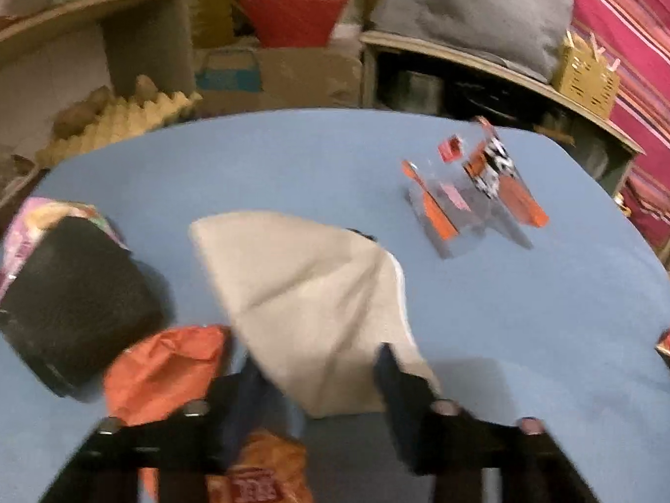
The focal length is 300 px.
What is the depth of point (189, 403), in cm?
7.6
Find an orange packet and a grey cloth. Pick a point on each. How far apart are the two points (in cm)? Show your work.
Orange packet: pixel (264, 495), depth ≈ 8.4 cm
Grey cloth: pixel (303, 292), depth ≈ 10.4 cm
Gap in the image plane ≈ 7.3 cm
Depth gap = 10.4 − 8.4 = 2.0 cm
Distance = √(gap in the image plane² + depth gap²) = √(7.3² + 2.0²) = 7.6 cm
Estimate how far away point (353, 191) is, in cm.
20.4
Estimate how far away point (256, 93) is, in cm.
52.1
